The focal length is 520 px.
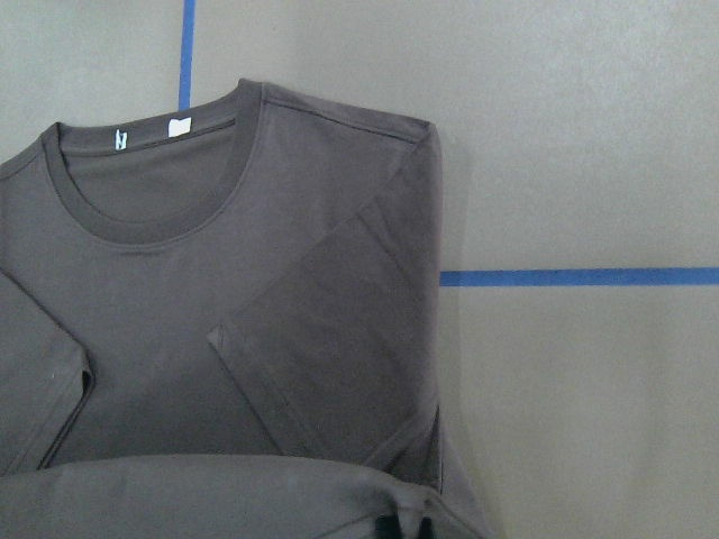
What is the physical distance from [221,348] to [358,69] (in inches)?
8.53

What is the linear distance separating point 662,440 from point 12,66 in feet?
1.86

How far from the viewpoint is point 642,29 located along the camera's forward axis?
1.034ft

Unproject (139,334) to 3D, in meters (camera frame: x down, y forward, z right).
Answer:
(0.049, 0.381, -0.162)

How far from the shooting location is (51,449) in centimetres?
39.0

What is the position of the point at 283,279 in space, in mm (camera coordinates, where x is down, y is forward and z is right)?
(8, 354, -53)

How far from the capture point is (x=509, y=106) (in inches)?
13.05

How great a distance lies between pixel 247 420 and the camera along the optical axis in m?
0.35

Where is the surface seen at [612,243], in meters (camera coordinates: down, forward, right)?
(-0.015, 0.305, 0.148)

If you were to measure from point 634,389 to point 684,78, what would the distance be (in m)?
0.18

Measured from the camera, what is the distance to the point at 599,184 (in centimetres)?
31.1

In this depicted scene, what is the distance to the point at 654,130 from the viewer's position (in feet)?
1.01

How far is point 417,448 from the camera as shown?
1.043ft

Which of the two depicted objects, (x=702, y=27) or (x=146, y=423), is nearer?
(x=702, y=27)

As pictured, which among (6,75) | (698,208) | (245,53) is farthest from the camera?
(6,75)

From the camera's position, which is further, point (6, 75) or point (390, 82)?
point (6, 75)

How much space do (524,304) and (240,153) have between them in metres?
0.22

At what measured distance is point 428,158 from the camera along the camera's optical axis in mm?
337

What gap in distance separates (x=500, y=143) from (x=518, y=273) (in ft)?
0.28

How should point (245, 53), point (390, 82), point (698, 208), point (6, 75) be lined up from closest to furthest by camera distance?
1. point (698, 208)
2. point (390, 82)
3. point (245, 53)
4. point (6, 75)

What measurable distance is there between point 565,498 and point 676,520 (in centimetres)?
5.7

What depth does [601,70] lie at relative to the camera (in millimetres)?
319

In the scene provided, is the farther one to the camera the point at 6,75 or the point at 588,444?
the point at 6,75
